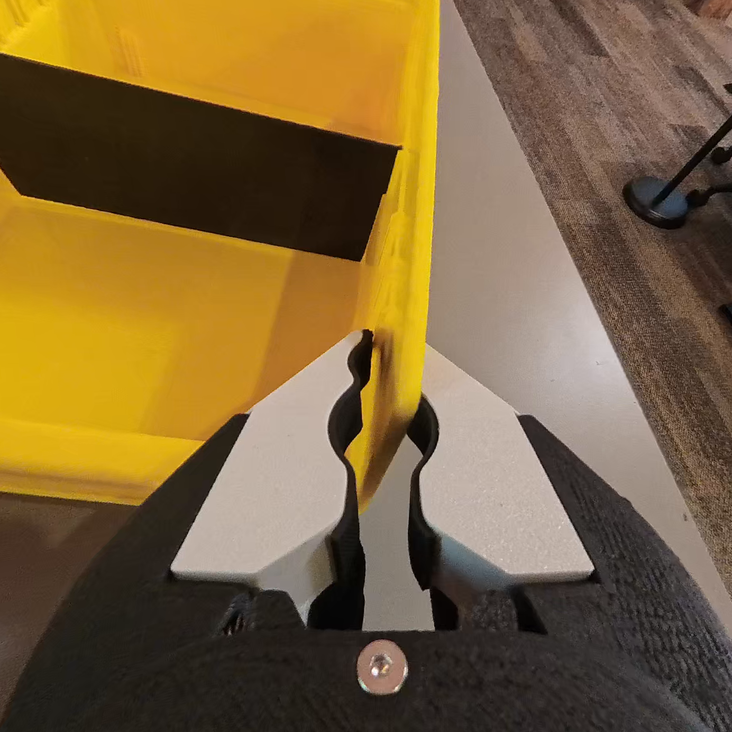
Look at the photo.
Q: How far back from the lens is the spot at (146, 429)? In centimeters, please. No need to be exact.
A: ~19cm
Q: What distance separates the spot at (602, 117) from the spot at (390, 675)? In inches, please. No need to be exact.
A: ~88in
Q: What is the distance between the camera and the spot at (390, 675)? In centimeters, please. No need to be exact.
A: ~5cm
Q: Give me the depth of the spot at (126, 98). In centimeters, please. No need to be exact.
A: ~18cm
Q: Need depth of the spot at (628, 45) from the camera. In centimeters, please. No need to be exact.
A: ~212cm
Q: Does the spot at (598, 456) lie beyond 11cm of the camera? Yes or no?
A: Yes
